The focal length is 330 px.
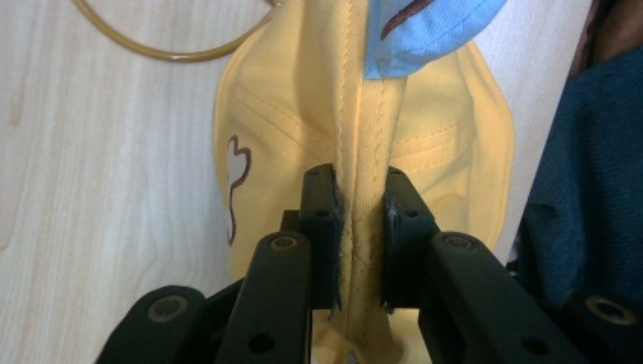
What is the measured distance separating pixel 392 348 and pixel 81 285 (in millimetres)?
246

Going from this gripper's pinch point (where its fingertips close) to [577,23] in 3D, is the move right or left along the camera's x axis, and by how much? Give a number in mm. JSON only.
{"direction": "right", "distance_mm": 153}

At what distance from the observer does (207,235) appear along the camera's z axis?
9.07 inches

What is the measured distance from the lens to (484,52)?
0.211m

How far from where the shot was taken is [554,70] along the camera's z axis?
213mm

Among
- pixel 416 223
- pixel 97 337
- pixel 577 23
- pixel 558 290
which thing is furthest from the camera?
pixel 558 290

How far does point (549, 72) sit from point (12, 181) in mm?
370

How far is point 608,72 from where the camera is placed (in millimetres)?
229

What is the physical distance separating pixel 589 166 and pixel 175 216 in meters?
0.308

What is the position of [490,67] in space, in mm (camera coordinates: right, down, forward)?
(110, -75, 212)

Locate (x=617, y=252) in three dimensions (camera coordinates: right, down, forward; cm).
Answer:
(22.5, 5.3, 24.8)

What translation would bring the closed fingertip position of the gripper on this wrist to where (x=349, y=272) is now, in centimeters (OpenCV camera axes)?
(-0.2, 1.7, -2.4)

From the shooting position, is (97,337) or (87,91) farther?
(97,337)

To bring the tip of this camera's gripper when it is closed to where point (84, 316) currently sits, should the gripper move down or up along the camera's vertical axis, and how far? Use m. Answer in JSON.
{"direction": "down", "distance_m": 0.092}

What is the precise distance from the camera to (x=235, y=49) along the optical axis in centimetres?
21.1

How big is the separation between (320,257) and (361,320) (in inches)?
0.99

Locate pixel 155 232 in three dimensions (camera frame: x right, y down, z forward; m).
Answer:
(-0.117, 0.035, 0.231)

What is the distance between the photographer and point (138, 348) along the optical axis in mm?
50

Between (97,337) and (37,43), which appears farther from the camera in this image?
(97,337)

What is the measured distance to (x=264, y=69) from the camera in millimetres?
139

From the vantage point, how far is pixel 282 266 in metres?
0.066

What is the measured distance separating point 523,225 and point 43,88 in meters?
0.365

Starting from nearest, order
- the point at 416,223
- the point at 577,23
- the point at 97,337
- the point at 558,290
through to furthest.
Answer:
1. the point at 416,223
2. the point at 577,23
3. the point at 97,337
4. the point at 558,290

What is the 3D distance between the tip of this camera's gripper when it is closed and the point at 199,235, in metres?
0.154

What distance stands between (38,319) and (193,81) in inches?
8.36

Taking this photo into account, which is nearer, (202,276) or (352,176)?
(352,176)

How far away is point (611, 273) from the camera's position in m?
0.255
